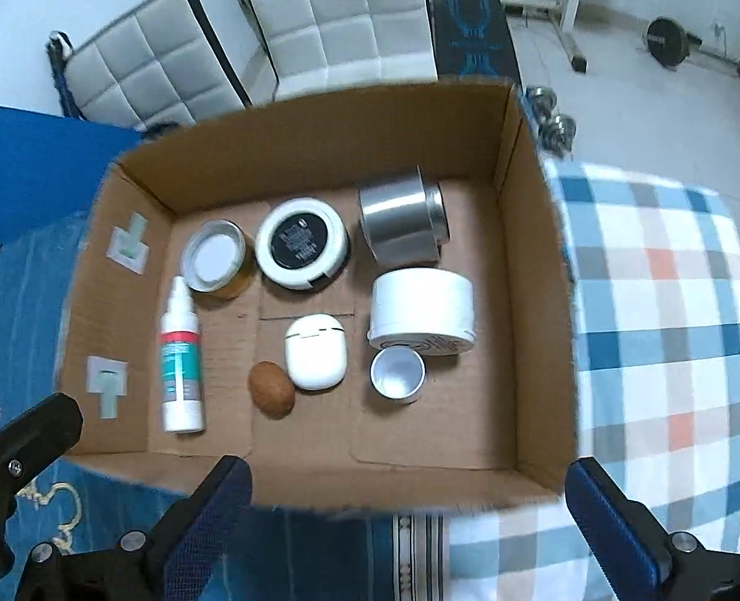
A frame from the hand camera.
Query: For this image, determine the depth of the spot at pixel 321,136. Tell me briefly.
Result: 27.1 centimeters from the camera.
Query: In this picture, how far from the camera is the silver can at 404,216? Tell me briefly.
Result: Looks like 23.9 centimeters.
Query: In three-dimensional space, how far apart are the black-topped round case at 300,240 and the white jar at 422,302? Tell me briefly.
Result: Around 12.5 centimeters.
